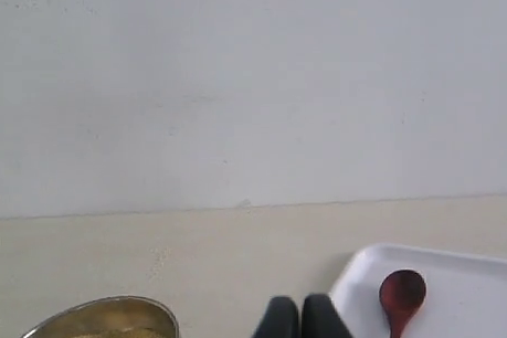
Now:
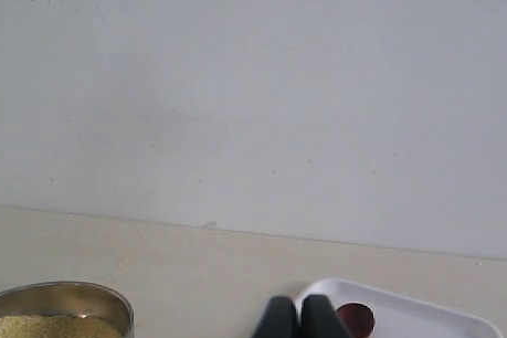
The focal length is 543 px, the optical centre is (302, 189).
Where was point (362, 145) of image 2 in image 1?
[386, 98]
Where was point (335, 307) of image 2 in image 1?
[382, 275]
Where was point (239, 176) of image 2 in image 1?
[263, 150]
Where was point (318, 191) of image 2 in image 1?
[347, 153]
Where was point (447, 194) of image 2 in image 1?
[485, 135]
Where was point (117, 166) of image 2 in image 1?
[140, 160]
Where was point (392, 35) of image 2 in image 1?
out of view
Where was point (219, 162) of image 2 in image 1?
[240, 140]
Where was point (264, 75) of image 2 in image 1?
[270, 42]
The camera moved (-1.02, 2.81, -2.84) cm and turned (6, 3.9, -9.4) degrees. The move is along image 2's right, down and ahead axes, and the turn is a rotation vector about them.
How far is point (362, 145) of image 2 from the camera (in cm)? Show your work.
In image 1: (386, 98)
Lens distortion: small
With the camera's turn undone = (386, 98) rotated by (-6, -3.9, 9.4) degrees = (357, 168)
Disparity in y = 168 - 145 = 23 px
Pixels from centre = 168 - 189 = -21 px
Depth = (focal length · move down - pixels from centre · move ahead) / disparity = (543 · 2.81 - (-21) · (-2.84)) / 23 = (1525.83 - 59.64) / 23 = 1466.19 / 23 = 63.7 cm
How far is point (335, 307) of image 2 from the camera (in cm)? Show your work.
In image 1: (382, 275)
Lens distortion: small
With the camera's turn undone = (382, 275) rotated by (-6, -3.9, 9.4) degrees = (326, 343)
Disparity in y = 343 - 307 = 36 px
Pixels from centre = 343 - 189 = 154 px
Depth = (focal length · move down - pixels from centre · move ahead) / disparity = (543 · 2.81 - 154 · (-2.84)) / 36 = (1525.83 - (-437.36)) / 36 = 1963.19 / 36 = 54.5 cm
